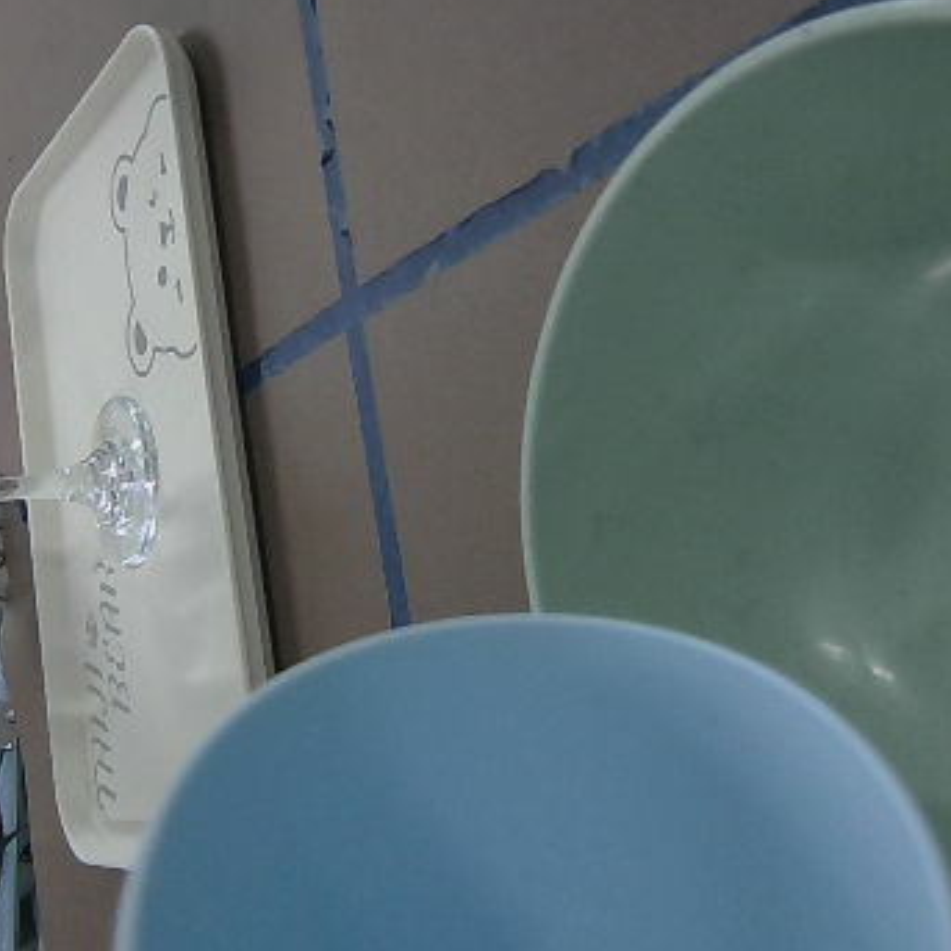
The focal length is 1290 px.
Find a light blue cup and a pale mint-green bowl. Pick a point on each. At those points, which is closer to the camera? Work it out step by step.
Light blue cup: pixel (519, 805), depth: about 18.2 cm
Pale mint-green bowl: pixel (924, 386), depth: about 20.8 cm
Comparison: 18.2 < 20.8
Closer: light blue cup
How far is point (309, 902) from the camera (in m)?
0.177
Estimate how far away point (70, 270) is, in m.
0.594
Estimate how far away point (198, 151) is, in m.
0.456
